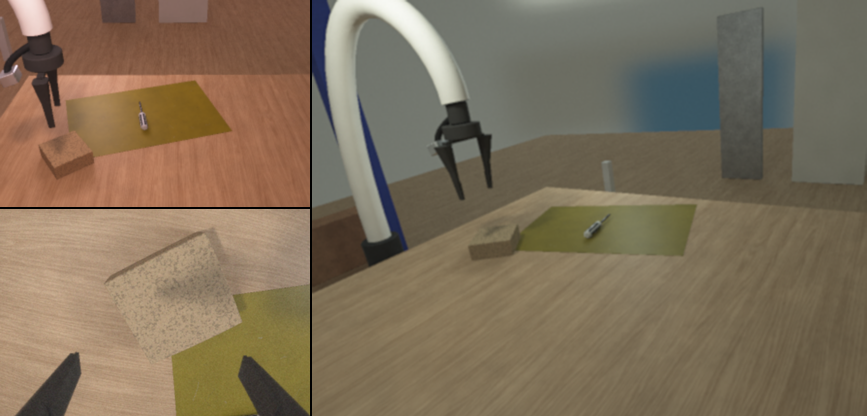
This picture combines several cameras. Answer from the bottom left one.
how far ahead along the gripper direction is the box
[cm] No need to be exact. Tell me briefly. 10 cm forward.
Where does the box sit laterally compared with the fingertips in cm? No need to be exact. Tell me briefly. Approximately 2 cm right.
